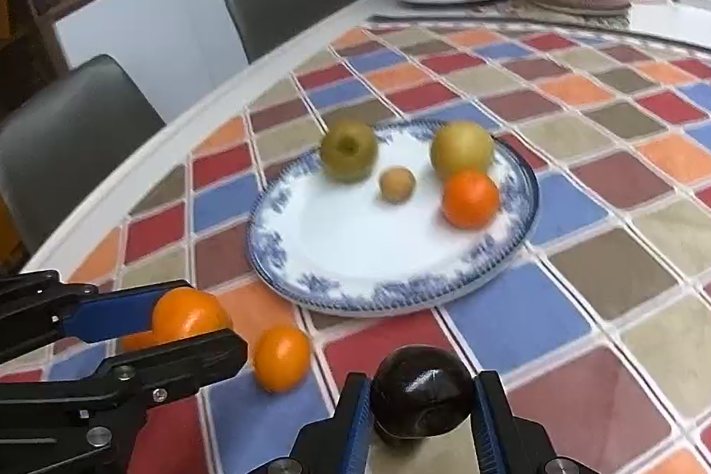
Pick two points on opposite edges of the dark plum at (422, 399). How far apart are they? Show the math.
Actual size ~ 2.6 cm
Edge pixels: (414, 344), (429, 437)
Apparent size = sqrt((429 - 414)**2 + (437 - 344)**2) = 94 px
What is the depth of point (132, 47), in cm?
85.0
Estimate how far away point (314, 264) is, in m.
0.30
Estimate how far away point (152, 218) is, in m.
0.38
